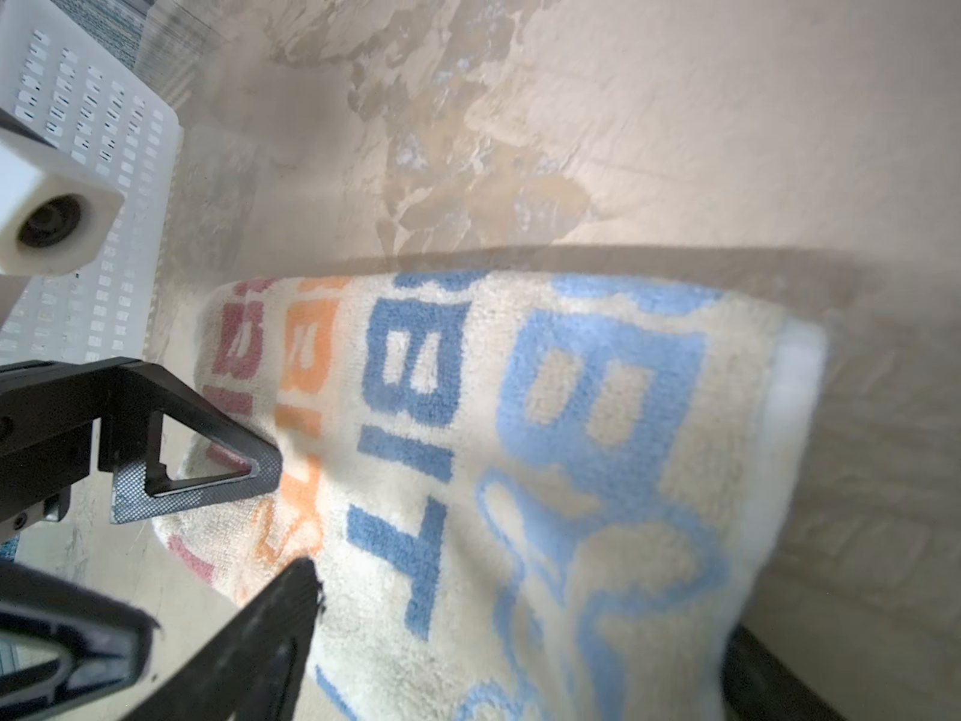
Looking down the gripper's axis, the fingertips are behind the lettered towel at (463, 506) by 2.7 centimetres.
